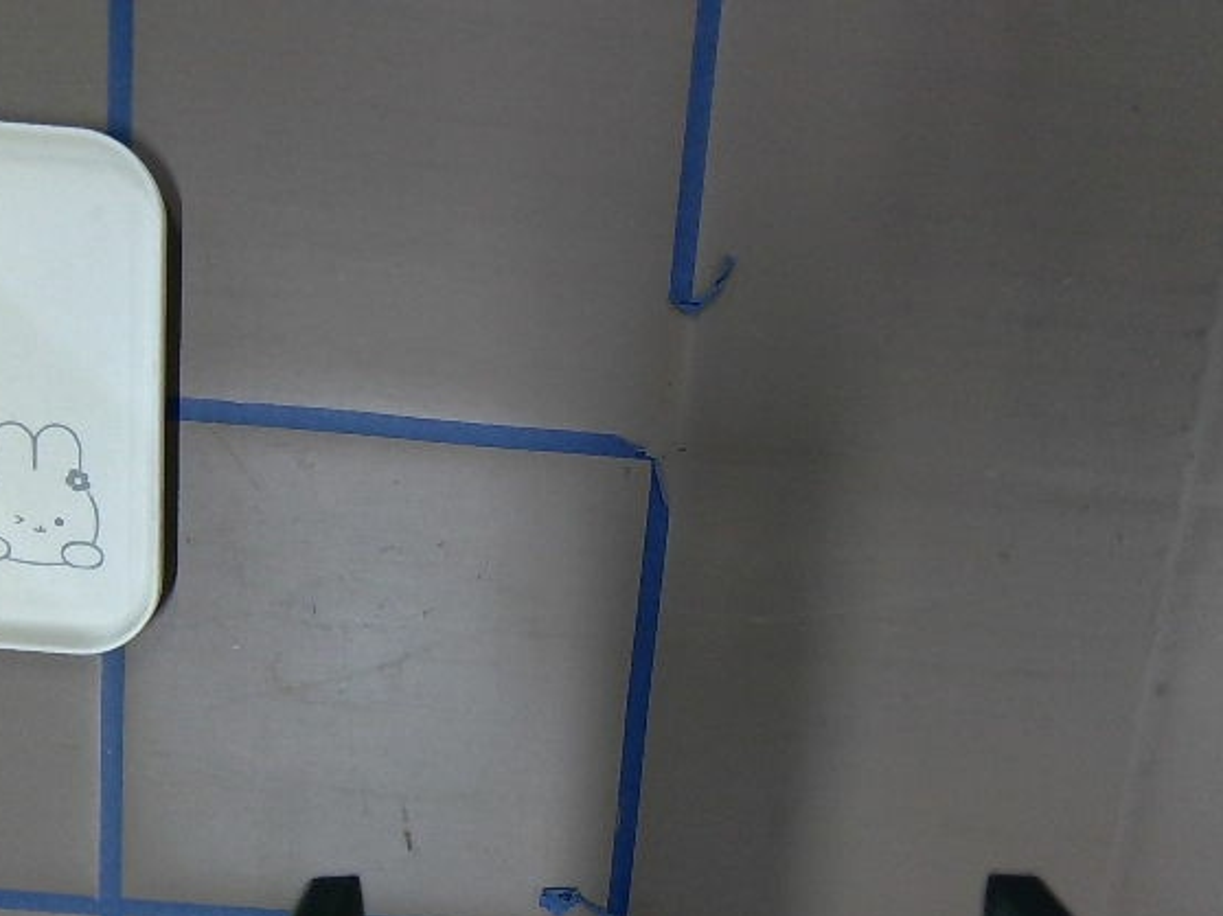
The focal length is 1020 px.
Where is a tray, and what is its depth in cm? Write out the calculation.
Pixel: (31, 229)
Endpoints: (31, 126), (31, 649)
Size in pixels = 649 - 126 = 523 px
Real size: about 22.5 cm
Distance from the camera = focal length * real size / size in pixels = 1020 * 22.5 / 523 = 43.9 cm
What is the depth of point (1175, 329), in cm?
45.0
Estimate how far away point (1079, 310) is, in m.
0.447
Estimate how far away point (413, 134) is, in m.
0.426
